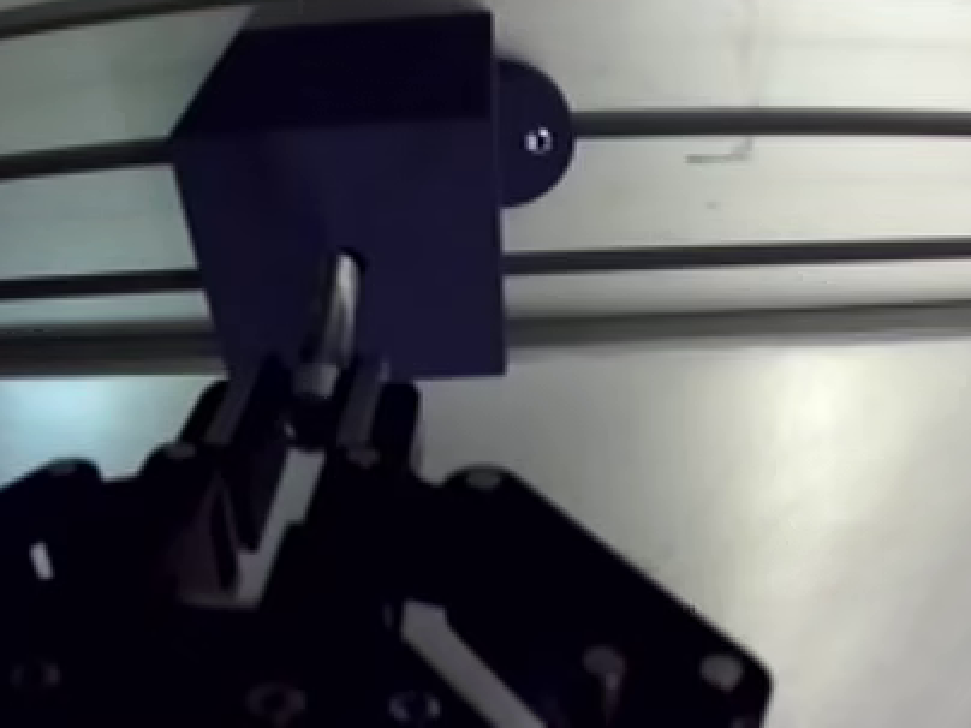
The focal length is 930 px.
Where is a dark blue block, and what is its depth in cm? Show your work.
Position in the image: (335, 130)
Edge pixels: (185, 206), (497, 194)
Size in the image = sqrt((497 - 185)^2 + (206 - 194)^2) = 312 px
Physical size: about 7.3 cm
Depth = focal length * physical size / size in the image = 930 * 7.3 / 312 = 21.8 cm
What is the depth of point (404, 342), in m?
0.23
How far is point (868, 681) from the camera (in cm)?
45.9
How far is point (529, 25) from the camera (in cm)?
25.5
